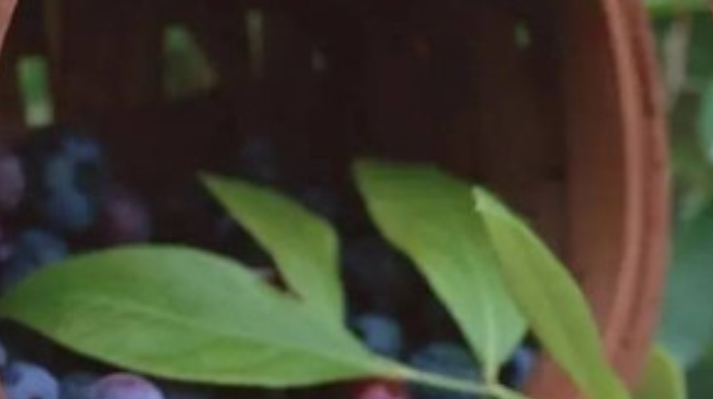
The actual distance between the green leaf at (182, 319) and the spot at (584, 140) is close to 7.2 cm.
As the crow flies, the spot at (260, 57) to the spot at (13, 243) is 8.1 cm.
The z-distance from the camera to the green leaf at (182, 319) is 55.9 cm.
